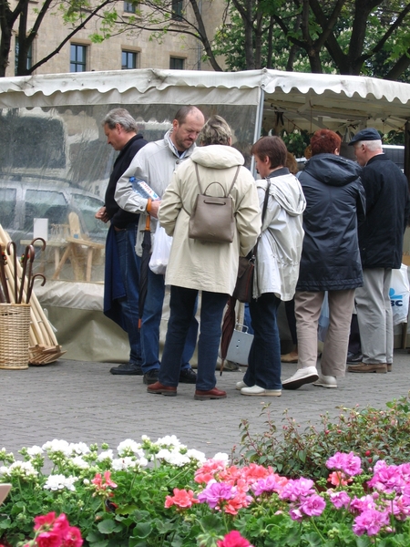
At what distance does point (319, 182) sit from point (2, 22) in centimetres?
1483

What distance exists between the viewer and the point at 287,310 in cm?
1593

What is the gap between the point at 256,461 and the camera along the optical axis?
716cm

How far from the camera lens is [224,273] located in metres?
11.6

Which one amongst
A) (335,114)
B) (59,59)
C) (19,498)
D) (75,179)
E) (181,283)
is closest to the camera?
(19,498)

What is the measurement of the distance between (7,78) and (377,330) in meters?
4.34

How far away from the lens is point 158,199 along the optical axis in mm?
13042

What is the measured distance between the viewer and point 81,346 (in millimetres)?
15736

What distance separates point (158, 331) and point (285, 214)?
1.52 meters

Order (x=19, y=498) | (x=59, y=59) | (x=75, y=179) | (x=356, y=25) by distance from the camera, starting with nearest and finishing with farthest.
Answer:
(x=19, y=498) → (x=75, y=179) → (x=356, y=25) → (x=59, y=59)

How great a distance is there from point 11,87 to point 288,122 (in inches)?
204

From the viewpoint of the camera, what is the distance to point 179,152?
43.1 ft

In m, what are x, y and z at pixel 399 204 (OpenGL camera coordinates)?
(1.80, 0.64, -15.50)

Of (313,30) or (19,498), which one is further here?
(313,30)

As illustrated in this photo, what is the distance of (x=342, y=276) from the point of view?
13.2 m

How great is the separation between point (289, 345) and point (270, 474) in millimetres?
10685

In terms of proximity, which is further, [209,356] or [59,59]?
[59,59]

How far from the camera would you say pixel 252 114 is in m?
14.5

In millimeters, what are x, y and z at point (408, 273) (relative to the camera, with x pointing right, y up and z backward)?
(2148, 5, -17633)

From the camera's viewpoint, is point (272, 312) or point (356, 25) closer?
point (272, 312)

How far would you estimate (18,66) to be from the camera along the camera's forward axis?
2776 centimetres

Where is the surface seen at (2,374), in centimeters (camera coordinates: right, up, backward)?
(-169, -84, -1397)

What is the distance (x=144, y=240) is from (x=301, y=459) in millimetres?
6243
